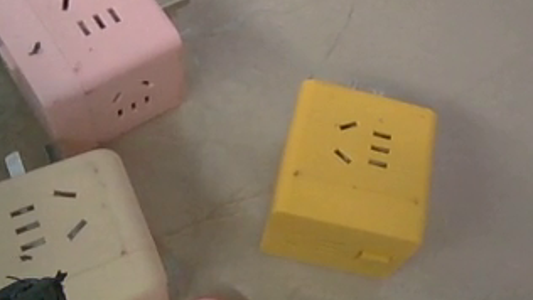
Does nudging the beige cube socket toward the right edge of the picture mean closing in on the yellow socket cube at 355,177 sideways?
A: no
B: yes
B

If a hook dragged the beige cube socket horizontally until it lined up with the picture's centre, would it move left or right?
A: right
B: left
A

